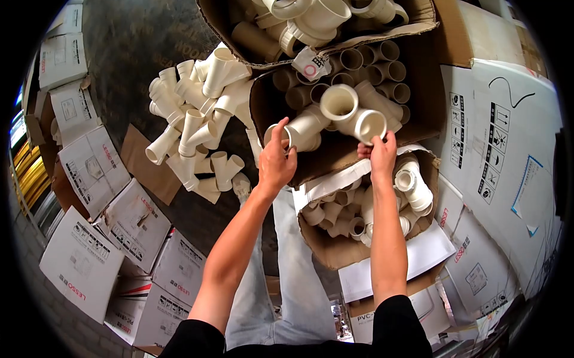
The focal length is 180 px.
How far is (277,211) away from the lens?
742mm

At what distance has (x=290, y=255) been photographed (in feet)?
1.738

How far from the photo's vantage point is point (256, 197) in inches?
14.93

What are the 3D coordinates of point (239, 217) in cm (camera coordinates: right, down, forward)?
(-9.7, 8.6, 35.7)

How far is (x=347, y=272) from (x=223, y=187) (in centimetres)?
71.3

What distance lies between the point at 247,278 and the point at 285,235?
198 millimetres

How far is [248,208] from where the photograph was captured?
0.368m

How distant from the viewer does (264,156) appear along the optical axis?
0.398m

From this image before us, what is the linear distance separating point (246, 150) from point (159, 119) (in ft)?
1.686

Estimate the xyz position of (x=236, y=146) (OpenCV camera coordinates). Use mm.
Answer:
(-255, -142, 877)

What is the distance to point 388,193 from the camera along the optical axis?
34.4cm

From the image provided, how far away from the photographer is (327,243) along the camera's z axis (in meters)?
0.799

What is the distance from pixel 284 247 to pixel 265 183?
0.287 meters

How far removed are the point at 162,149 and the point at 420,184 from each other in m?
0.964

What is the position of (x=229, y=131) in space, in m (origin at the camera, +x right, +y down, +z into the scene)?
(-0.269, -0.204, 0.805)

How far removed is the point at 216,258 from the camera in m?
0.303

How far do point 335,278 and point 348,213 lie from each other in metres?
0.297

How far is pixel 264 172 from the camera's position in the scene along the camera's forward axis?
39.7 cm
